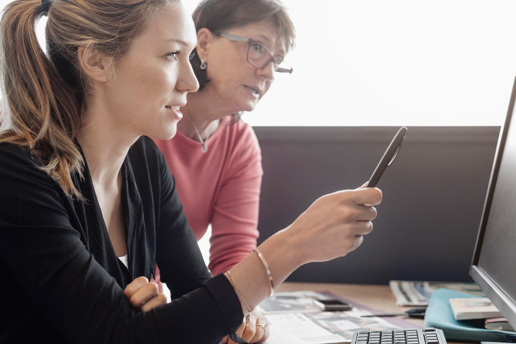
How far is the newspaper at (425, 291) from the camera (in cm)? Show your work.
Edges: (391, 291), (484, 295)
Actual size across the view ≈ 25.9 cm
Apparent size = √((484 - 391)² + (295 - 291)²) = 93 px
Focal length ≈ 480 px
Distance from the camera = focal length × actual size / apparent size = 480 × 25.9 / 93 = 133.7 cm
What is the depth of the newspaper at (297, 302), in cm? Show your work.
Edges: (262, 301), (328, 298)
Actual size across the view ≈ 16.8 cm
Apparent size = √((328 - 262)² + (301 - 298)²) = 66 px
Distance from the camera = focal length × actual size / apparent size = 480 × 16.8 / 66 = 122.2 cm
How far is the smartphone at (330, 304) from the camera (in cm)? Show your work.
Edges: (316, 305), (351, 305)
Actual size across the view ≈ 8.5 cm
Apparent size = 351 - 316 = 35 px
Distance from the camera = focal length × actual size / apparent size = 480 × 8.5 / 35 = 116.6 cm
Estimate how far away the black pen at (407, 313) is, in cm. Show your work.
Edges: (361, 315), (424, 315)
Actual size across the view ≈ 14.7 cm
Apparent size = 424 - 361 = 63 px
Distance from the camera = focal length × actual size / apparent size = 480 × 14.7 / 63 = 112.0 cm
